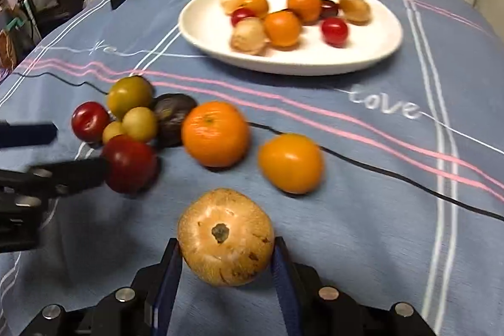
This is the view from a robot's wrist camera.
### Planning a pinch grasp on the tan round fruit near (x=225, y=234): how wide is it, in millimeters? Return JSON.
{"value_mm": 41}

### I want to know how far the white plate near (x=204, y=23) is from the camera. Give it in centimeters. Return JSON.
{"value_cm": 27.8}

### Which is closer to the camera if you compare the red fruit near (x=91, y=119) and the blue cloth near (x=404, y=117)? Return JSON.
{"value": "blue cloth"}

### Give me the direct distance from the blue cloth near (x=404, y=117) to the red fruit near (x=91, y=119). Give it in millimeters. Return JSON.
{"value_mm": 270}

